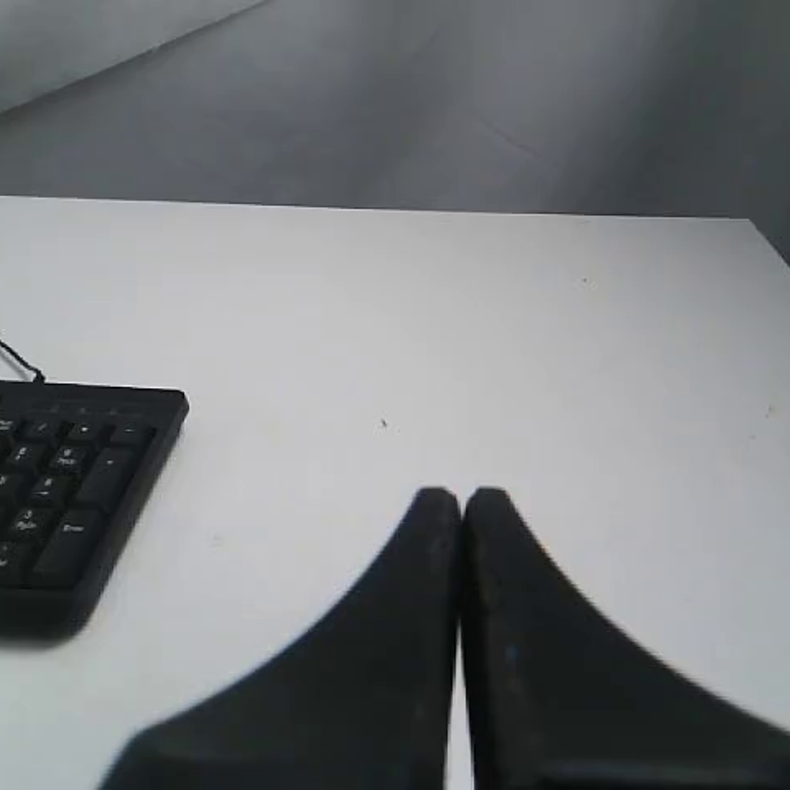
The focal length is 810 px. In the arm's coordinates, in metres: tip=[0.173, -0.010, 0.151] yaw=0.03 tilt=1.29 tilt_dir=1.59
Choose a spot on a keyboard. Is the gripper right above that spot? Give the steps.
Keyboard: pixel (41, 469)
Where the gripper would land: below the image
Error right in the image: about -0.169 m
Error up in the image: about 0.180 m
Image right, in the arm's axes = (cos(yaw), sin(yaw)) = (cos(0.03), sin(0.03)) = (1.000, 0.030)
Image up, in the arm's axes = (-sin(yaw), cos(yaw)) = (-0.030, 1.000)
Move = error right * image right + error up * image up = -0.169 * (1.000, 0.030) + 0.180 * (-0.030, 1.000) = (-0.174, 0.175) m
Goal = tip + move = (0.173, -0.010) + (-0.174, 0.175) = (-0.001, 0.165) m
Length of the move = sqrt((-0.174)^2 + 0.175^2) = 0.247 m
Lined up (within 0.02 m)? 0.247 >= 0.02, so no
